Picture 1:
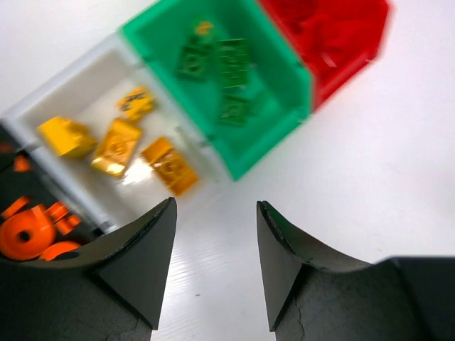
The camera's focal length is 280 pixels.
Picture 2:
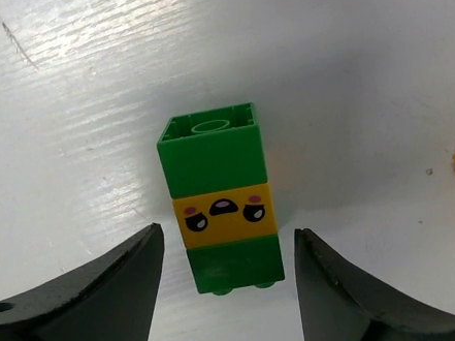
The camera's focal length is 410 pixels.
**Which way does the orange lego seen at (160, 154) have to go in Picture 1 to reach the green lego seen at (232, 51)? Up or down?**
up

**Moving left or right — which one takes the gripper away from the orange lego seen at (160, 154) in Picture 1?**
right

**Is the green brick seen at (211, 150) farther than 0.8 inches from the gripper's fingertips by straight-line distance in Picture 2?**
Yes.

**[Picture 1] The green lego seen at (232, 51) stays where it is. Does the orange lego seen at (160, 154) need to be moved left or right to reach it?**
right

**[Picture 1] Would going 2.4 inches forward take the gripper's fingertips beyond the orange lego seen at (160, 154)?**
No.

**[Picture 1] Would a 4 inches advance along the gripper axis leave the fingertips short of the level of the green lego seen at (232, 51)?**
Yes.

